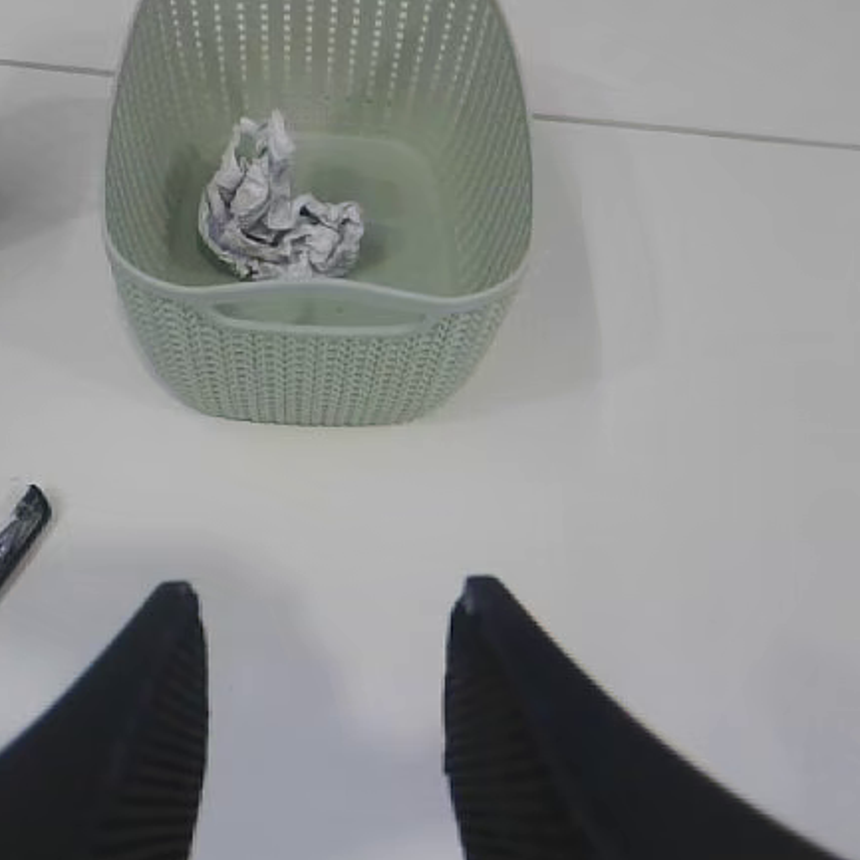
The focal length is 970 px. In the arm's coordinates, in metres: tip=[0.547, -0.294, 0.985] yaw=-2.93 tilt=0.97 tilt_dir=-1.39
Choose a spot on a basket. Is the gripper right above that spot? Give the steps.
Basket: at (392, 78)
Going straight down, the gripper lands at: (283, 835)
Error right in the image ≈ 0.052 m
Error up in the image ≈ 0.336 m
Image right, in the arm's axes = (cos(yaw), sin(yaw)) = (cos(-2.93), sin(-2.93)) = (-0.978, -0.210)
Image up, in the arm's axes = (-sin(yaw), cos(yaw)) = (0.210, -0.978)
Move = error right × image right + error up × image up = 0.052 × (-0.978, -0.210) + 0.336 × (0.210, -0.978) = (0.020, -0.340) m
New position = tip + move = (0.547, -0.294) + (0.020, -0.340) = (0.567, -0.634) m
Distance to move = √(0.020² + (-0.340)²) = 0.341 m
Lined up (within 0.02 m)? 0.341 ≥ 0.02, so no
